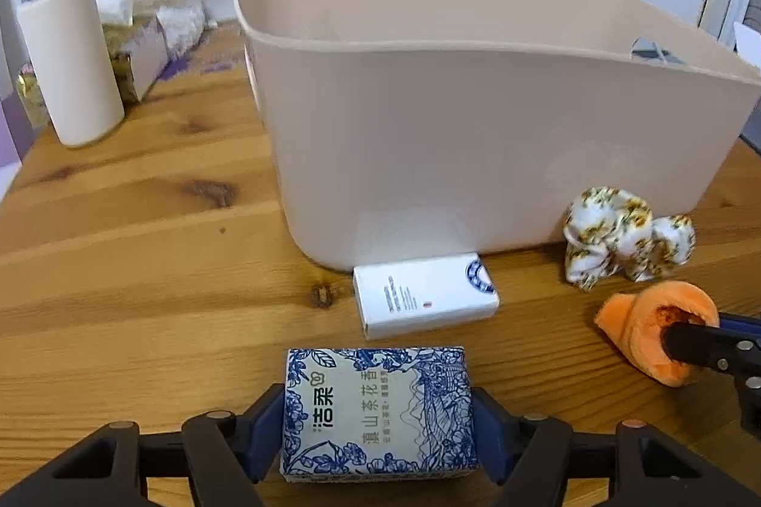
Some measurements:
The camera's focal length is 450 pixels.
Input: To get to the white box located at <400, 298>, does the blue-and-white patterned box located at <366, 415> need to travel up or down in the frame?
Output: up
Input: In the image, does the beige tub located at <440, 104> appear up or down from the blue-and-white patterned box located at <366, 415>?
Output: up
